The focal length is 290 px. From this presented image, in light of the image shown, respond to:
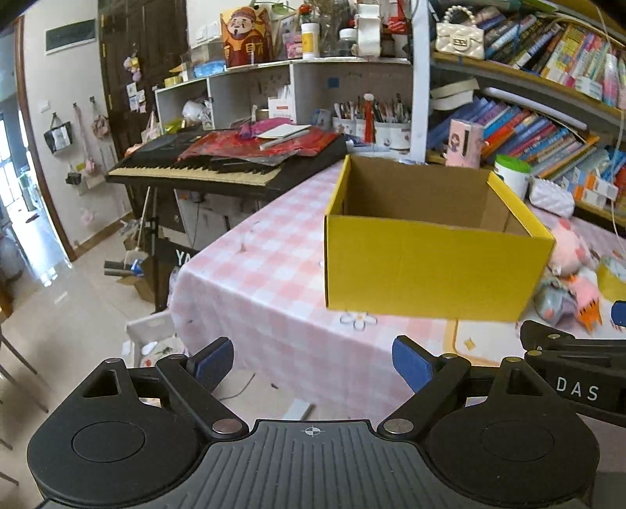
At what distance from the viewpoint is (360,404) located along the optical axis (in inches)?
13.97

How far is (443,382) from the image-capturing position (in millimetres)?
78

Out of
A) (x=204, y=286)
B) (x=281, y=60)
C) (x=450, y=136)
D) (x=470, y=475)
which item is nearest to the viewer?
(x=470, y=475)

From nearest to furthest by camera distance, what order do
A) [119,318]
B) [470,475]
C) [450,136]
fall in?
1. [470,475]
2. [450,136]
3. [119,318]

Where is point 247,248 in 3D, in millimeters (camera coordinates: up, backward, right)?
(33, -436, -102)

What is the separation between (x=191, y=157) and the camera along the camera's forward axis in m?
0.823

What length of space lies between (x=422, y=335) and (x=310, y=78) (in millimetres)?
935

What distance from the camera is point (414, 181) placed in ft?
1.384

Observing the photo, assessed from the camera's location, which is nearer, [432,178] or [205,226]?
[432,178]

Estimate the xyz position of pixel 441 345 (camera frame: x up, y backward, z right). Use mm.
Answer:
(-79, -277, 132)

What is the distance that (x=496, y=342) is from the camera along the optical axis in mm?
272

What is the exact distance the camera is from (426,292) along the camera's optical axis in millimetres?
287

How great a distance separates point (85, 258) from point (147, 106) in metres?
1.304

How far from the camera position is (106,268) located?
4.027 feet

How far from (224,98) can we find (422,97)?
813mm

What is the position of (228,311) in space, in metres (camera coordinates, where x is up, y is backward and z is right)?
(-0.058, -0.391, -0.120)

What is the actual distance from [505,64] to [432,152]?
0.348 metres

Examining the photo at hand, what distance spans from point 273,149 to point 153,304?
116.4 cm

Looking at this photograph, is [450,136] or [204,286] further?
[450,136]

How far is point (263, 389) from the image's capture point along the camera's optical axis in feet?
3.397

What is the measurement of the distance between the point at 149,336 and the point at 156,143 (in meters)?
0.844

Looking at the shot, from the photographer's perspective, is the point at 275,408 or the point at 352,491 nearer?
the point at 352,491

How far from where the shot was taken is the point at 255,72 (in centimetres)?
104.9
